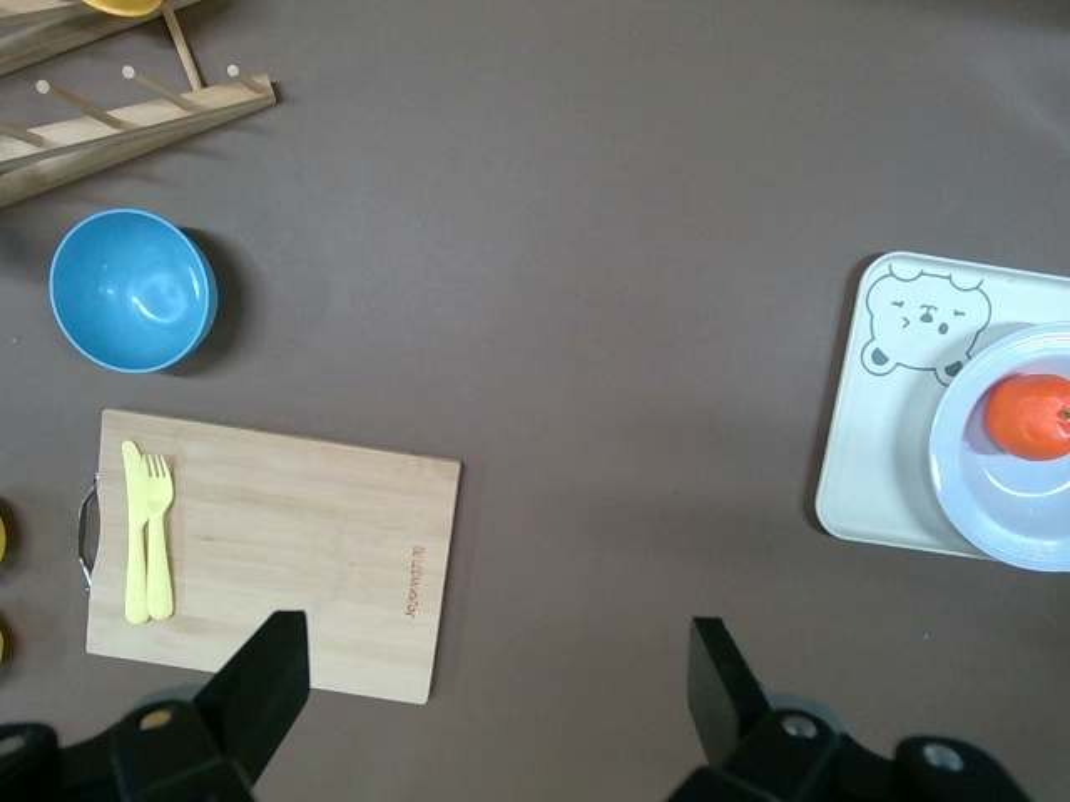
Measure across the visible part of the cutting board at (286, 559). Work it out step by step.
Actual size: about 32.5 cm
Opposite edges: (100, 532), (444, 582)
Size in pixels = sqrt((444 - 100)^2 + (582 - 532)^2) = 348 px
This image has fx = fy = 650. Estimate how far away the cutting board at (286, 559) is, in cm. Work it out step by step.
Depth = focal length * actual size / size in pixels = 650 * 32.5 / 348 = 60.7 cm
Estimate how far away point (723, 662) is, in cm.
12.7
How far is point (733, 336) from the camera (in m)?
0.590
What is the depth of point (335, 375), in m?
0.594
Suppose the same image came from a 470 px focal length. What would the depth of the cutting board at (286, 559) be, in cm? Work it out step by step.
Depth = focal length * actual size / size in pixels = 470 * 32.5 / 348 = 43.9 cm
